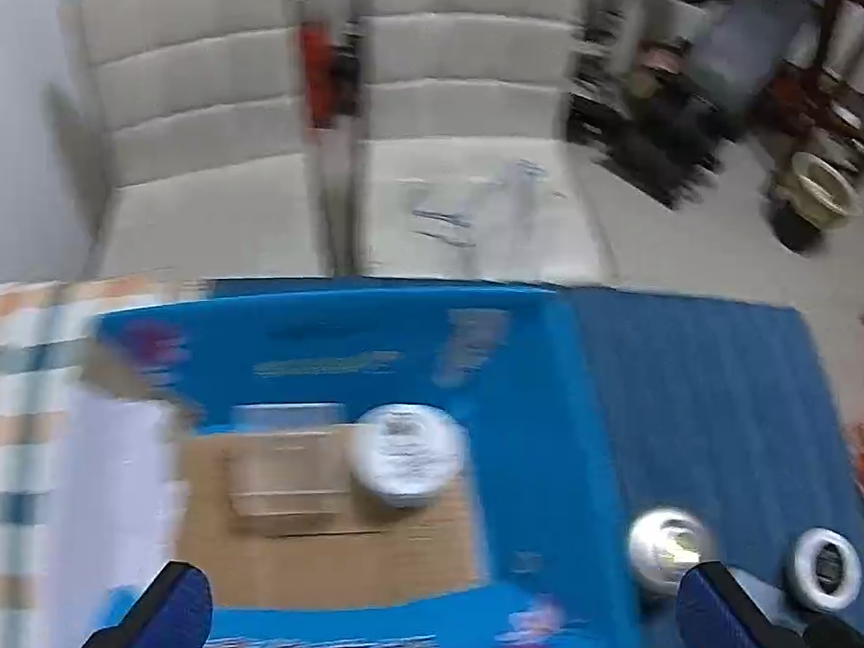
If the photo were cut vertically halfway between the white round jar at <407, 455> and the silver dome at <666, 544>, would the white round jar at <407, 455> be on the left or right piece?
Left.

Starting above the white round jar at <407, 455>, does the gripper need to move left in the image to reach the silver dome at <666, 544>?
No.

